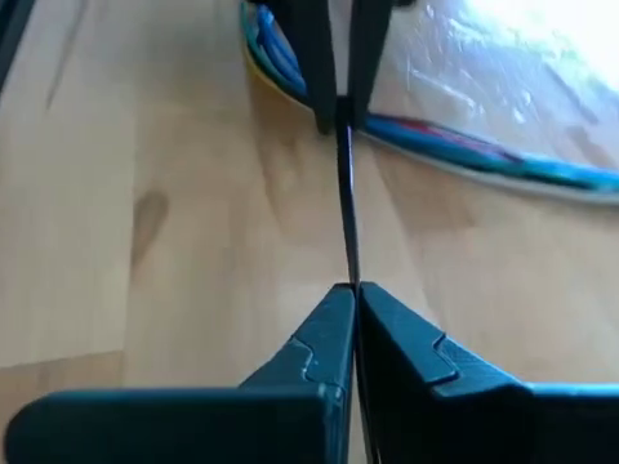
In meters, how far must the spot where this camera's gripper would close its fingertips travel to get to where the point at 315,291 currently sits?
0.021

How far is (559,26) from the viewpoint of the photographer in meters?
0.234

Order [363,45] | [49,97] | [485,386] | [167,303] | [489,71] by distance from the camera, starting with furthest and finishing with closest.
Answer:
[489,71], [49,97], [363,45], [167,303], [485,386]

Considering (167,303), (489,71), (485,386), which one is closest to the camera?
(485,386)

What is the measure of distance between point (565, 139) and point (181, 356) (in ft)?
0.572

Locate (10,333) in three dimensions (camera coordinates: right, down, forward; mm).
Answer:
(-81, 27, 114)

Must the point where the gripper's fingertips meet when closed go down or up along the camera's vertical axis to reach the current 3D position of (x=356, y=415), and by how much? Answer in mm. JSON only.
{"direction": "down", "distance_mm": 29}

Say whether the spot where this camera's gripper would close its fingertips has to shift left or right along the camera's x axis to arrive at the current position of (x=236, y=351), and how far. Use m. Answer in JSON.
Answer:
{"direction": "left", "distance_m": 0.033}

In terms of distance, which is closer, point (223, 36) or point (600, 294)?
point (600, 294)

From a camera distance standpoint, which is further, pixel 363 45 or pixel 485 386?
pixel 363 45

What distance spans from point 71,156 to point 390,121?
0.401 ft

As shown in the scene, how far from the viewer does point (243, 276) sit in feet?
0.422

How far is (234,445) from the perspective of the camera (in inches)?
1.36

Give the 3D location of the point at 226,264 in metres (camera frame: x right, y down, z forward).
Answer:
(-0.026, 0.010, 0.130)

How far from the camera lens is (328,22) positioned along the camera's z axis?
5.68 inches

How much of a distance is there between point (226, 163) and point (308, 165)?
0.031 metres

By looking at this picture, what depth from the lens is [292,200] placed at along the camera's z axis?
0.483 ft

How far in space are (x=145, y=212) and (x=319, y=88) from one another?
74mm

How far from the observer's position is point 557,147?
6.83 inches

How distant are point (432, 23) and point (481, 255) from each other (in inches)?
5.91

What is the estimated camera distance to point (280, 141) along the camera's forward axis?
164 mm

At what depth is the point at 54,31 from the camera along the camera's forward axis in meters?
0.199

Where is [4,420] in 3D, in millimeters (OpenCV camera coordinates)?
(-73, 46, 101)

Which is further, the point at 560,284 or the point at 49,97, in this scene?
the point at 49,97

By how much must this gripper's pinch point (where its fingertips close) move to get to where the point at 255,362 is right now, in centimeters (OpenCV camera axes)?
(-2.8, 1.7, 0.4)

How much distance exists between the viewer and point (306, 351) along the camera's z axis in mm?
67

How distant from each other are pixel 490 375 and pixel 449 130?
136mm
